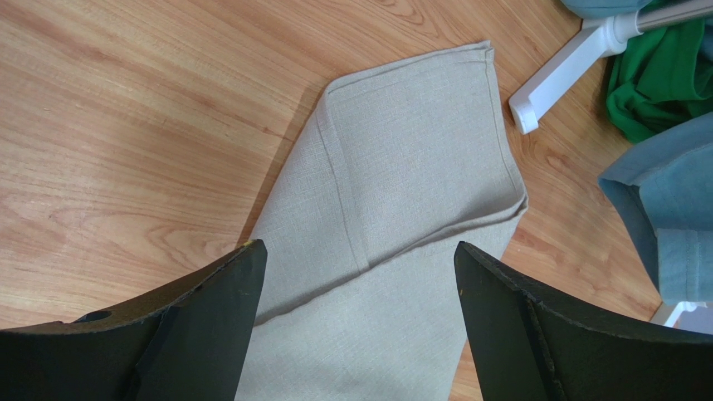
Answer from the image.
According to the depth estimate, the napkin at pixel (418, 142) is thirty centimetres from the camera.
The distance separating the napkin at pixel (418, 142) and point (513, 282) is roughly twenty-one centimetres.
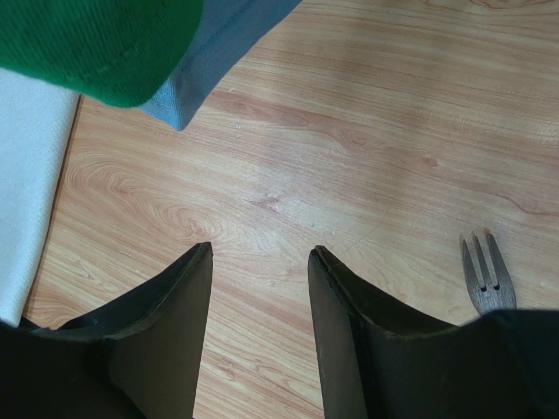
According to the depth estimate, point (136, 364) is six centimetres from the camera.
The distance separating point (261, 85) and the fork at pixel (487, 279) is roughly nineteen centimetres.
